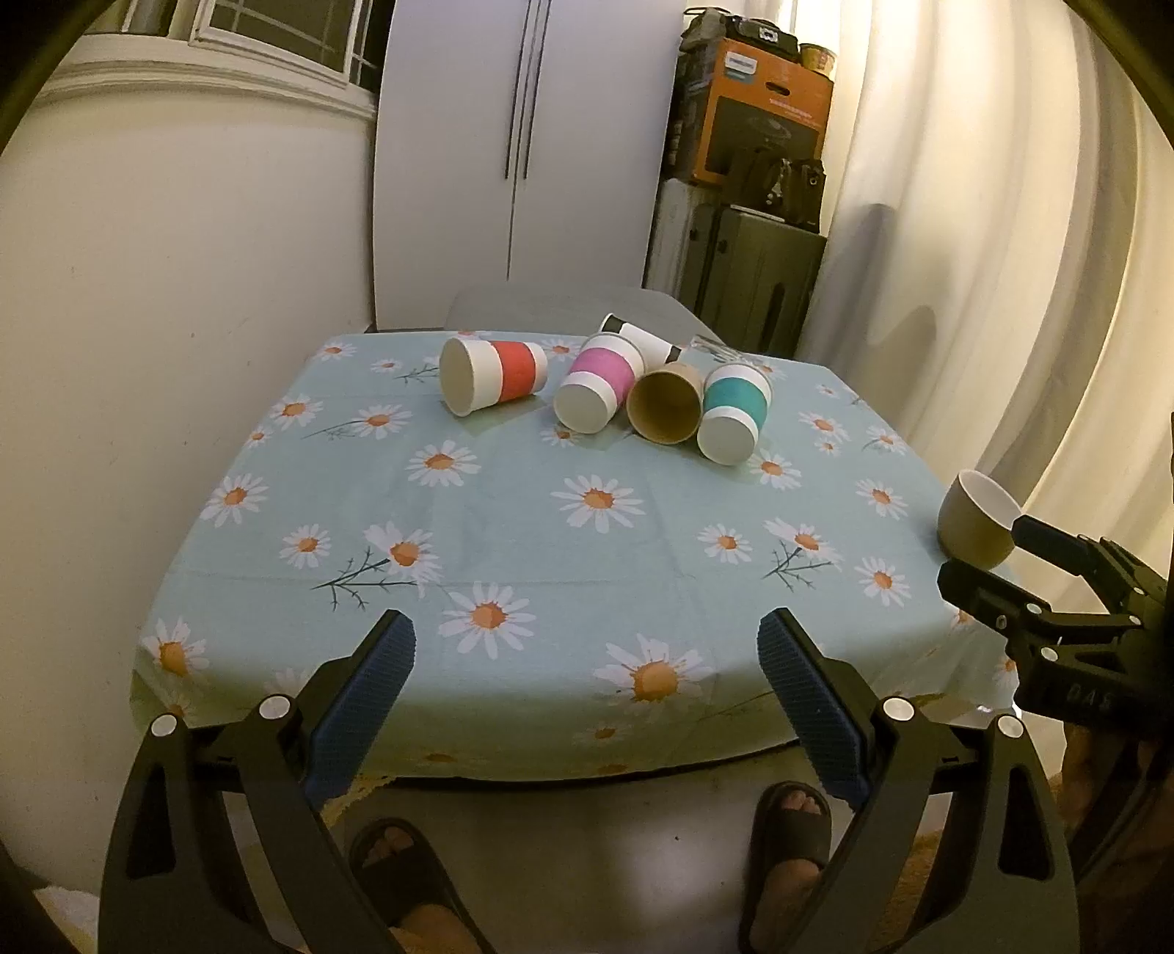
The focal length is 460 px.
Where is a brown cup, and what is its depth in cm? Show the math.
Position in the image: (666, 398)
Opposite edges: (627, 400), (701, 405)
Span in pixels = √((701 − 627)² + (405 − 400)²) = 74 px
Real span ≈ 6.9 cm
Depth = focal length × real span / span in pixels = 460 × 6.9 / 74 = 42.9 cm
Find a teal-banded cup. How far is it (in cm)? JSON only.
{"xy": [735, 405], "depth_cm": 38.7}
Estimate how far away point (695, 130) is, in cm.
104.5
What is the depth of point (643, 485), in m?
0.371
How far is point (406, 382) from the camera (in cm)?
45.9
